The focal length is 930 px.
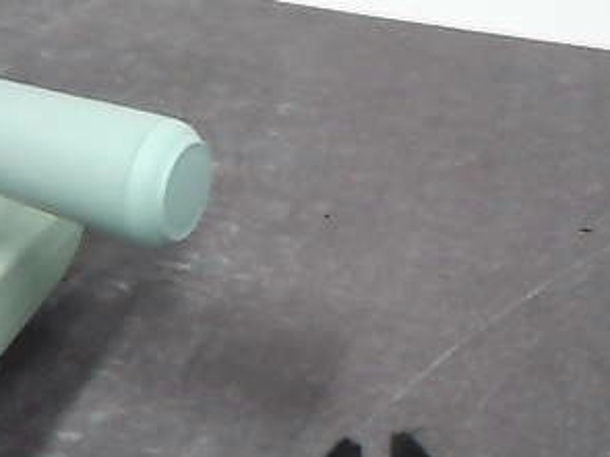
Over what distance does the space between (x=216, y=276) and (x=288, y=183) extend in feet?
0.30

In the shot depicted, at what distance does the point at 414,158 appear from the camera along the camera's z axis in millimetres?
506

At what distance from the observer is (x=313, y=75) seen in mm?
599

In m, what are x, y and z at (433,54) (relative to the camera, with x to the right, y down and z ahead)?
(0.091, -0.123, 0.656)

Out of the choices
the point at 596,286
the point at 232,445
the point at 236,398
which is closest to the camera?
the point at 232,445

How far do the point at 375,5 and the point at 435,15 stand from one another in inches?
1.85

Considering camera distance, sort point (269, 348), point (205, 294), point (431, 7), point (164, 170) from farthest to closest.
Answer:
point (431, 7) > point (205, 294) > point (269, 348) > point (164, 170)

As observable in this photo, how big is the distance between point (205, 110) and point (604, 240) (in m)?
0.23

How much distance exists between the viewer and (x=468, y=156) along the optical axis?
0.52m

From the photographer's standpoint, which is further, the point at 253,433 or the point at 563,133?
the point at 563,133

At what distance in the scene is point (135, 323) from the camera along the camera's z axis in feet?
1.18

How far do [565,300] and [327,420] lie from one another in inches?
5.20

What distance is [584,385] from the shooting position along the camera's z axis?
13.57 inches

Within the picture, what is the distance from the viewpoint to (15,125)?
0.756 feet

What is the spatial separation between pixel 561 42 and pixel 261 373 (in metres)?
0.47

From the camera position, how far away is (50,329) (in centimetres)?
35.2

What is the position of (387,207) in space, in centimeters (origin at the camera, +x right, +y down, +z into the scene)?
(4.1, -1.0, 45.5)

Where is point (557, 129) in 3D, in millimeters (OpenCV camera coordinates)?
(153, -61, 558)

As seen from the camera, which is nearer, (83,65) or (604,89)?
(83,65)

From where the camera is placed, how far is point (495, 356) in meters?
0.36

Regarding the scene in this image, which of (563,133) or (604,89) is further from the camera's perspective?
(604,89)

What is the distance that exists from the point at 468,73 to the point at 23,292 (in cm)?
40.4

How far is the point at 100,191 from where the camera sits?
22.1 centimetres
